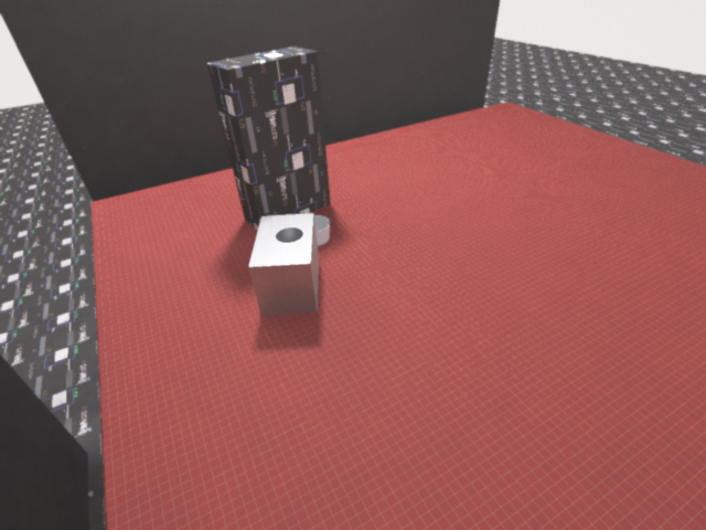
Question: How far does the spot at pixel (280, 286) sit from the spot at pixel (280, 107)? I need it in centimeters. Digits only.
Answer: 26.0

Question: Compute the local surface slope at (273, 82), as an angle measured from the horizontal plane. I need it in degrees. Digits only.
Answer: 90

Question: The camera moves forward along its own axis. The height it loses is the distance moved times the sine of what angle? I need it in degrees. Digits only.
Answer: 38

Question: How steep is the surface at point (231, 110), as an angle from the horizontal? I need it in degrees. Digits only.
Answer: 89

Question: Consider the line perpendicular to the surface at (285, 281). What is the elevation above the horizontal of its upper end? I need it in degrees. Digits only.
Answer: 0

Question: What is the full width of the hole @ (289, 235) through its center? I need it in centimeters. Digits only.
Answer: 3.4

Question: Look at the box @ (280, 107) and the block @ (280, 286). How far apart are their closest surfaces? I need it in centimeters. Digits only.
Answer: 7.7

